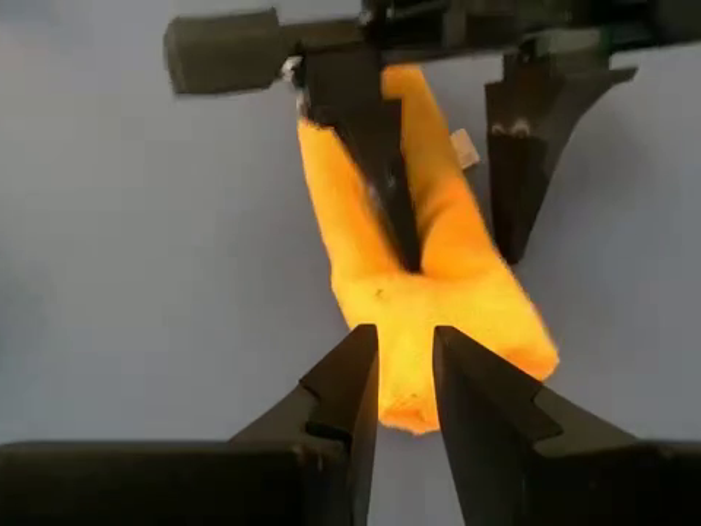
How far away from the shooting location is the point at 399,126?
0.576 feet

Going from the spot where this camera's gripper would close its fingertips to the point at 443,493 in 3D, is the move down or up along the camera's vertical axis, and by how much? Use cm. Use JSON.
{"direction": "down", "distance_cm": 6.1}

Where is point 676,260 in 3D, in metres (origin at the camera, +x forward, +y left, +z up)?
(0.187, -0.131, 0.001)

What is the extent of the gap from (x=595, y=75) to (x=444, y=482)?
15.4cm

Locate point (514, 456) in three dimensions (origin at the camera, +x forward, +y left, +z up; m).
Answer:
(0.061, -0.021, -0.025)

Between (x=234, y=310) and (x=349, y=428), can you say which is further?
(x=234, y=310)

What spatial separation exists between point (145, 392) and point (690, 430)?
213 millimetres

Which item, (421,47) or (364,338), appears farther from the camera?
(421,47)

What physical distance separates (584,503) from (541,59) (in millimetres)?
162

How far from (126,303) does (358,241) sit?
0.127m

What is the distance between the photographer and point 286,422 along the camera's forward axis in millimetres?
63

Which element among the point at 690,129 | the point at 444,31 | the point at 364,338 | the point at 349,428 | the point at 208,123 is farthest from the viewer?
the point at 208,123

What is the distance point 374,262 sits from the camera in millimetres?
191

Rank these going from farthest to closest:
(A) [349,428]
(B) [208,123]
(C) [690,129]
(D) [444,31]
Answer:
1. (B) [208,123]
2. (C) [690,129]
3. (D) [444,31]
4. (A) [349,428]

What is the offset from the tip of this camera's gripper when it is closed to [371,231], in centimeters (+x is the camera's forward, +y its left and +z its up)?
(8.8, 0.3, 3.2)

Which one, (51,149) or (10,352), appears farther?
(51,149)

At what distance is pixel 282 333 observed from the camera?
8.26 inches

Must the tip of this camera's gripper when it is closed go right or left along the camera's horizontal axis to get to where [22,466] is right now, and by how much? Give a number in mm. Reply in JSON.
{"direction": "left", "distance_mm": 36}

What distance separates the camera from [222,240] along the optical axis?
0.245 m

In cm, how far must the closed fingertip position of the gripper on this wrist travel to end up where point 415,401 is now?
6.2

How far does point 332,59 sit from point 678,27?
0.121 metres

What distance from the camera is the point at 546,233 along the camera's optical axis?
206 mm

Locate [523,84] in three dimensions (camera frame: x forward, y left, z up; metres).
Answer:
(0.178, -0.066, 0.068)

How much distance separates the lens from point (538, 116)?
6.86 inches

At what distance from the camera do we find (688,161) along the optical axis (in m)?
0.208

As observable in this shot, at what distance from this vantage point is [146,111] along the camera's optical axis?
1.047 ft
